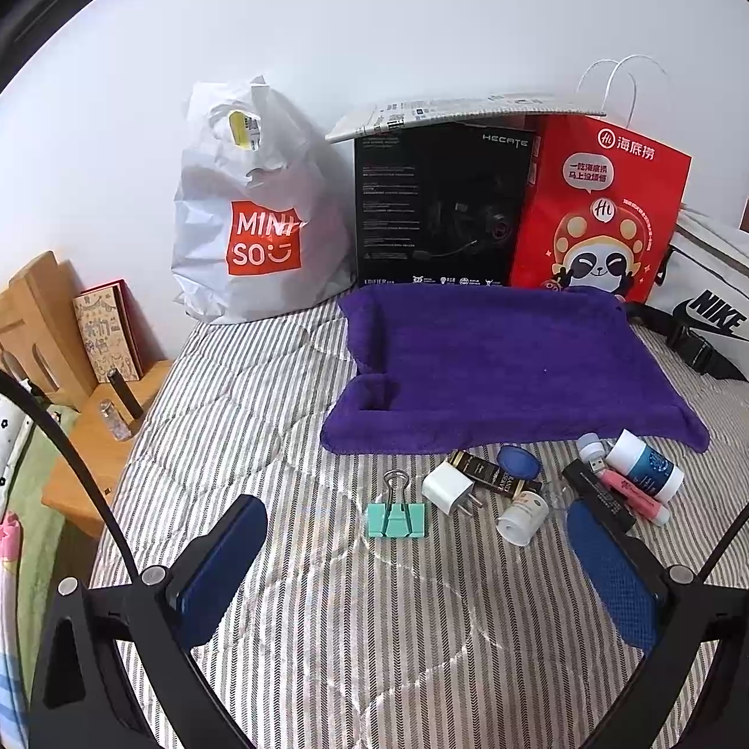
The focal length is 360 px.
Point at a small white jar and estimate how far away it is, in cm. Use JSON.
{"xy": [521, 519], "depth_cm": 23.2}
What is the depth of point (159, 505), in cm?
24.4
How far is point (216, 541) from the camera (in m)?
0.08
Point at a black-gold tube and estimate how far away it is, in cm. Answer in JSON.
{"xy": [491, 471], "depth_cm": 28.0}
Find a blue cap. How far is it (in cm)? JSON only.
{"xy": [517, 460], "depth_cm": 26.2}
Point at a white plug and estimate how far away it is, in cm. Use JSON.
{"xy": [448, 494], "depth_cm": 25.0}
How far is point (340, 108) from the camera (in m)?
0.37
